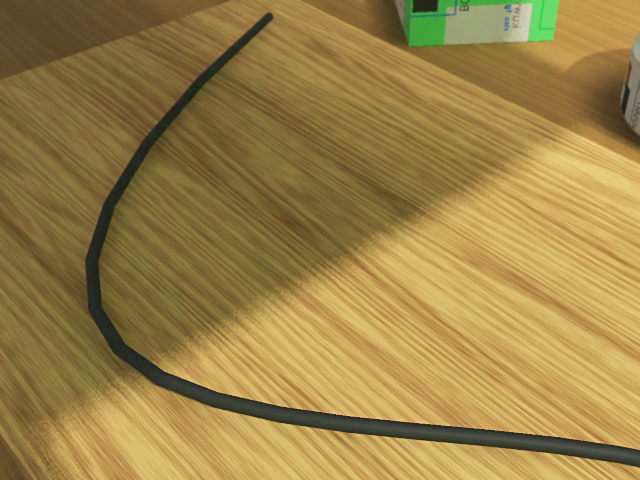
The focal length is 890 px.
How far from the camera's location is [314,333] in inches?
10.64

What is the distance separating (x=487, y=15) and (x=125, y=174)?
0.20 meters

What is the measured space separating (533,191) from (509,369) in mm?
91

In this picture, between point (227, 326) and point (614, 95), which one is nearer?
point (227, 326)

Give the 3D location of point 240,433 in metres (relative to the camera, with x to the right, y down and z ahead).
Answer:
(-0.021, 0.052, 0.241)

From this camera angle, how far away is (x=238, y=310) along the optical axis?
0.28 m

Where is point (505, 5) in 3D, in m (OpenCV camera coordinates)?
(0.089, -0.112, 0.427)

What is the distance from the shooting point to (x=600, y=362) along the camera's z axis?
259mm

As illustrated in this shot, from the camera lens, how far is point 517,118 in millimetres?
367

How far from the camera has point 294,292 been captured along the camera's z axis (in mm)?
285

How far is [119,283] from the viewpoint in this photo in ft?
0.95

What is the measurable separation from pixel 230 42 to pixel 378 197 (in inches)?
5.63

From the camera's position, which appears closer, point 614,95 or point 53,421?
point 53,421

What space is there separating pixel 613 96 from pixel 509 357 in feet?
0.60

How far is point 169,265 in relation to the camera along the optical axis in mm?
296

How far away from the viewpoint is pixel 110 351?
0.872 feet

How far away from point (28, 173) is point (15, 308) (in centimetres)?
7.7

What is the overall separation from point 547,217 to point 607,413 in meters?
0.09

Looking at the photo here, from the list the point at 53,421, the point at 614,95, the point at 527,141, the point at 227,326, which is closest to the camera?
the point at 53,421

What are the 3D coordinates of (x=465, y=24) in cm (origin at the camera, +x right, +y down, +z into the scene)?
(7.1, -10.4, 43.2)

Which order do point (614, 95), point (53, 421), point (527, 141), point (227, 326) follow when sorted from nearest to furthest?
point (53, 421) → point (227, 326) → point (527, 141) → point (614, 95)

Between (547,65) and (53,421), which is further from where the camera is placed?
(547,65)

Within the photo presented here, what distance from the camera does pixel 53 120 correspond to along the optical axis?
37.1cm
